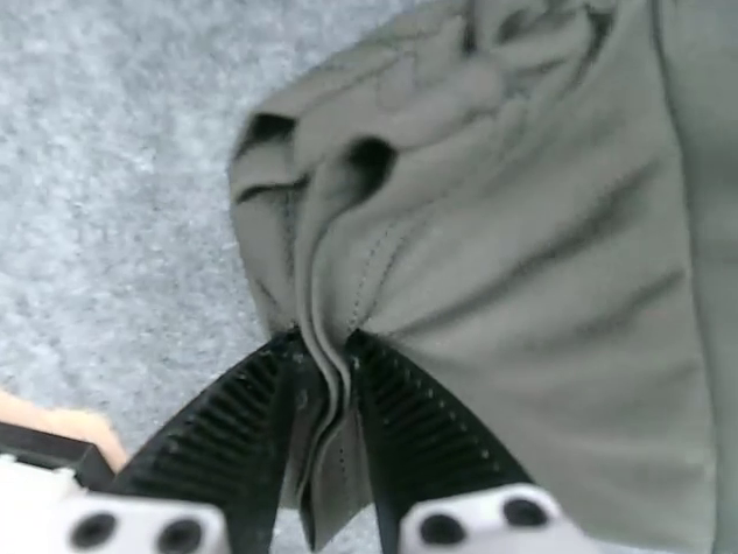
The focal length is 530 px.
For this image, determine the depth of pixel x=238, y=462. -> Approximately 9.0 cm.
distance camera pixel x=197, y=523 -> Approximately 7.4 cm.
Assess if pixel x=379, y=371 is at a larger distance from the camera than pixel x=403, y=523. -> Yes.
